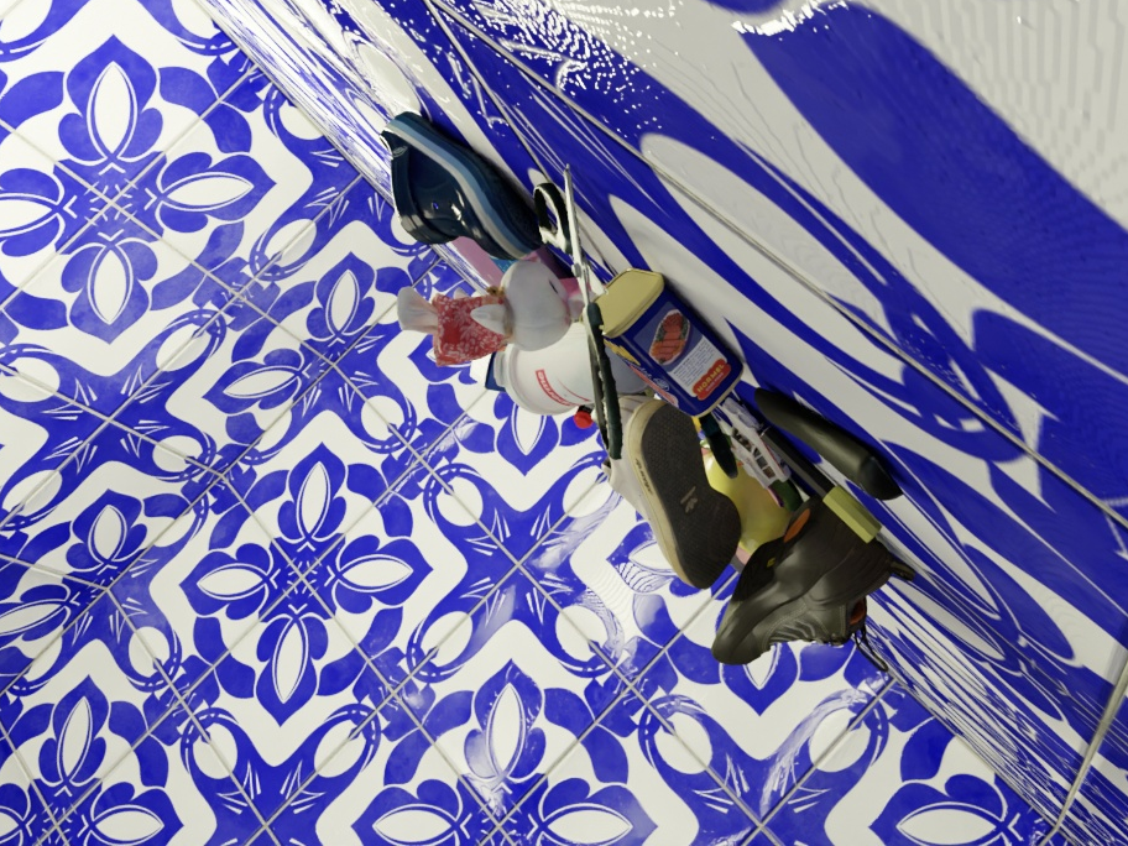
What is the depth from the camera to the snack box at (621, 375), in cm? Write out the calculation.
Edges: (484, 377), (642, 381)
Physical span parallel to the image plane: about 17.7 cm
Apparent span = sqrt((642 - 484)^2 + (381 - 377)^2) = 158 px
Focal length: about 1130 px
Depth = focal length * physical span / apparent span = 1130 * 17.7 / 158 = 126.6 cm
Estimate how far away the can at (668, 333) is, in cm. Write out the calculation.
Edges: (609, 281), (720, 402)
Physical span parallel to the image plane: about 11.9 cm
Apparent span = sqrt((720 - 609)^2 + (402 - 281)^2) = 164 px
Depth = focal length * physical span / apparent span = 1130 * 11.9 / 164 = 82.0 cm
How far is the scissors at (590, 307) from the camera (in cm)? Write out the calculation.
Edges: (551, 183), (611, 462)
Physical span parallel to the image plane: about 19.7 cm
Apparent span = sqrt((611 - 551)^2 + (462 - 183)^2) = 285 px
Depth = focal length * physical span / apparent span = 1130 * 19.7 / 285 = 78.1 cm
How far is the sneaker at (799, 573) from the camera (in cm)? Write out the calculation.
Edges: (853, 529), (725, 664)
Physical span parallel to the image plane: about 17.2 cm
Apparent span = sqrt((853 - 725)^2 + (664 - 529)^2) = 186 px
Depth = focal length * physical span / apparent span = 1130 * 17.2 / 186 = 104.5 cm
